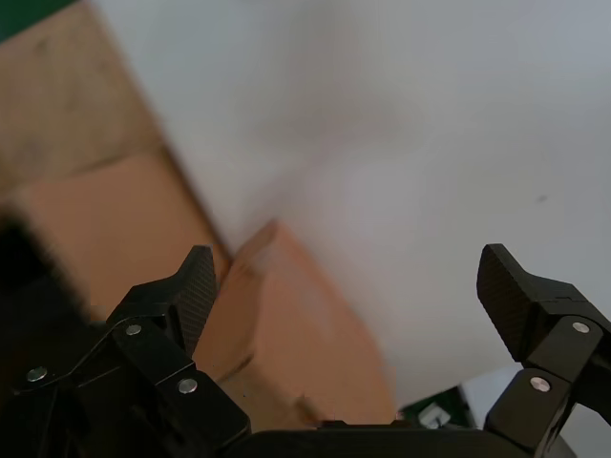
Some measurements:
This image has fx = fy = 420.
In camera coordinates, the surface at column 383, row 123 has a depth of forty centimetres.
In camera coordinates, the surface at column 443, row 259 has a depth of forty-three centimetres.
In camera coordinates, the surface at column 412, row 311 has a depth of forty-five centimetres.
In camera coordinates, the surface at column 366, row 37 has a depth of thirty-eight centimetres.
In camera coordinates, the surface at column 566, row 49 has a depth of thirty-eight centimetres.
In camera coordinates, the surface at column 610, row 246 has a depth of forty-three centimetres.
